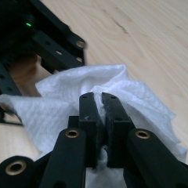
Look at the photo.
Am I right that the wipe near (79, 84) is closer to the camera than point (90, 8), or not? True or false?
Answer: True.
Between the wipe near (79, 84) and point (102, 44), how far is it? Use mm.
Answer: Just about 185 mm.
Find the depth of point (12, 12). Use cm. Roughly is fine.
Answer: Roughly 11 cm from the viewpoint.
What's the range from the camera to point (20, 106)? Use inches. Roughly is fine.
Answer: About 3 in from the camera.
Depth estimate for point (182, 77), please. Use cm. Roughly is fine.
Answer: Around 22 cm.
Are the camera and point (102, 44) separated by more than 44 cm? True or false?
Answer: False.
